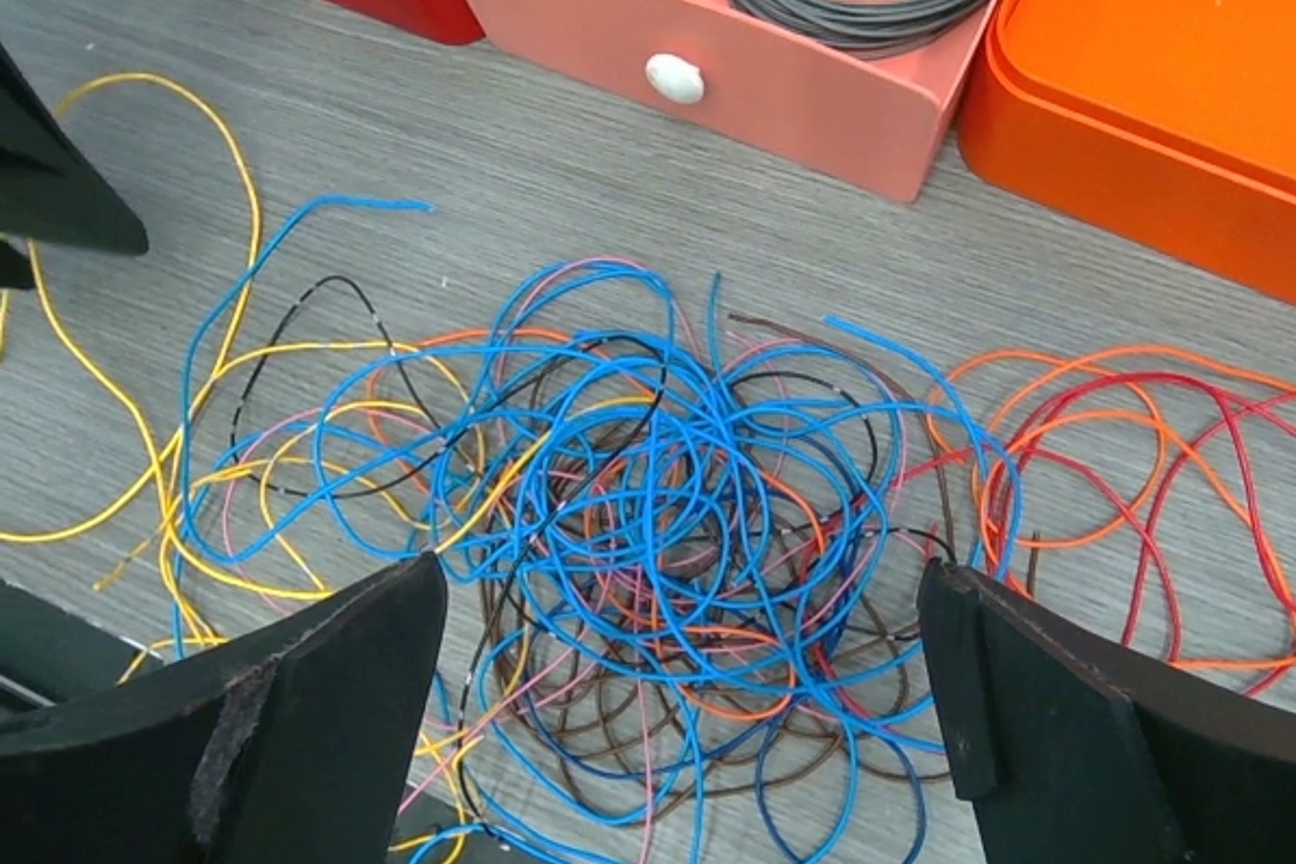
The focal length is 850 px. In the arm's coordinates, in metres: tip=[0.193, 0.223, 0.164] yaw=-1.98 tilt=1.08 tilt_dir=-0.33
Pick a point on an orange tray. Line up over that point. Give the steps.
Orange tray: pixel (1195, 107)
Spot straight below the gripper: (749, 620)
Gap right in the picture ≈ 0.162 m
Gap up in the picture ≈ 0.182 m
Picture right, in the arm's axes = (cos(yaw), sin(yaw)) = (cos(-1.98), sin(-1.98)) = (-0.398, -0.917)
Picture up, in the arm's axes = (-sin(yaw), cos(yaw)) = (0.917, -0.398)
Move = gap right × picture right + gap up × picture up = 0.162 × (-0.398, -0.917) + 0.182 × (0.917, -0.398) = (0.102, -0.221) m
Target = tip + move = (0.193, 0.223) + (0.102, -0.221) = (0.295, 0.002) m
Length of the move = √(0.102² + (-0.221)²) = 0.243 m
Lined up already (within 0.02 m)? 0.243 ≥ 0.02, so no
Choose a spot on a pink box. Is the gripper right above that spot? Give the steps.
Pink box: pixel (865, 122)
Spot straight below the gripper: (749, 620)
Gap right in the picture ≈ 0.042 m
Gap up in the picture ≈ 0.158 m
Picture right, in the arm's axes = (cos(yaw), sin(yaw)) = (cos(-1.98), sin(-1.98)) = (-0.398, -0.917)
Picture up, in the arm's axes = (-sin(yaw), cos(yaw)) = (0.917, -0.398)
Move = gap right × picture right + gap up × picture up = 0.042 × (-0.398, -0.917) + 0.158 × (0.917, -0.398) = (0.128, -0.101) m
Target = tip + move = (0.193, 0.223) + (0.128, -0.101) = (0.321, 0.122) m
Length of the move = √(0.128² + (-0.101)²) = 0.163 m
Lined up (within 0.02 m)? 0.163 ≥ 0.02, so no
